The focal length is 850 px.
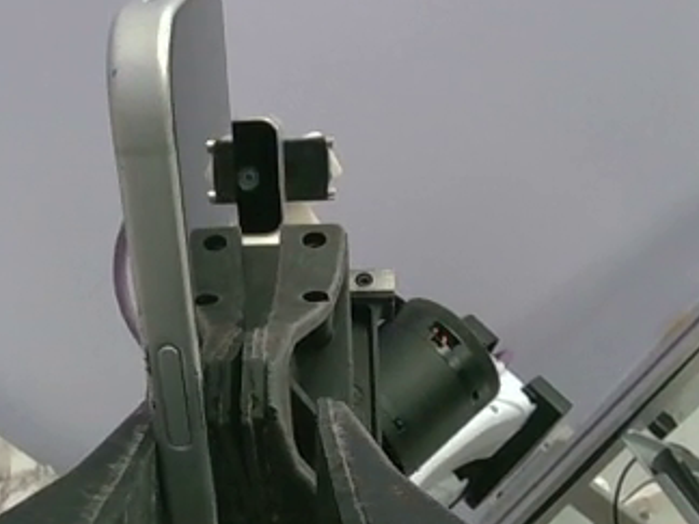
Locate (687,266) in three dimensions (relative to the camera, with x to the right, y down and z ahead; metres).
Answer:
(0.292, 0.005, 0.759)

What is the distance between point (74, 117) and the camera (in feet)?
2.30

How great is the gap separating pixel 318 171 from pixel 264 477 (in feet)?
0.51

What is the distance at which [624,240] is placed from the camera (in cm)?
75.1

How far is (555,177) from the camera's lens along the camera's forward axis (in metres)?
0.73

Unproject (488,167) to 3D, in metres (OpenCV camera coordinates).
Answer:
(0.116, -0.079, 0.730)

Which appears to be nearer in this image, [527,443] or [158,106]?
[158,106]

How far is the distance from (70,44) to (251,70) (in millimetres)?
150

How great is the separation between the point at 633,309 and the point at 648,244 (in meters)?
0.06

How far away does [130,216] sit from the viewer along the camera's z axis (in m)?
0.11

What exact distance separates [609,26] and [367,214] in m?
0.24

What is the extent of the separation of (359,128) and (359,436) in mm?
610

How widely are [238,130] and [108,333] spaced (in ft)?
1.63

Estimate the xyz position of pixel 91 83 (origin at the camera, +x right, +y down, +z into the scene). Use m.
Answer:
(-0.214, -0.148, 0.694)

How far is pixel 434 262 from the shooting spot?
748mm

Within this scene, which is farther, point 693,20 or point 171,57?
point 693,20

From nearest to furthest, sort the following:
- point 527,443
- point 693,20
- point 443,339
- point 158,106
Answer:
point 158,106 < point 443,339 < point 527,443 < point 693,20

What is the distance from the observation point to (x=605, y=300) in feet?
2.51

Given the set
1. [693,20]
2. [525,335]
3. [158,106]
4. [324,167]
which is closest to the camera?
[158,106]

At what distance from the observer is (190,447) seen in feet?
0.40

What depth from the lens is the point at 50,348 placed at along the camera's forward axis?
748mm

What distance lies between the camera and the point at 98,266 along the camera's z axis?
0.73 metres

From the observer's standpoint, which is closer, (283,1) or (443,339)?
(443,339)
